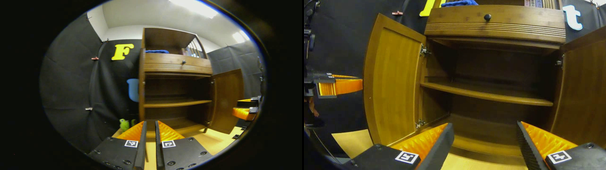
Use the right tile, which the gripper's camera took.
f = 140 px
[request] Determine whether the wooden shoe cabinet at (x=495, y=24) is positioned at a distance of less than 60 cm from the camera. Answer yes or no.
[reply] yes
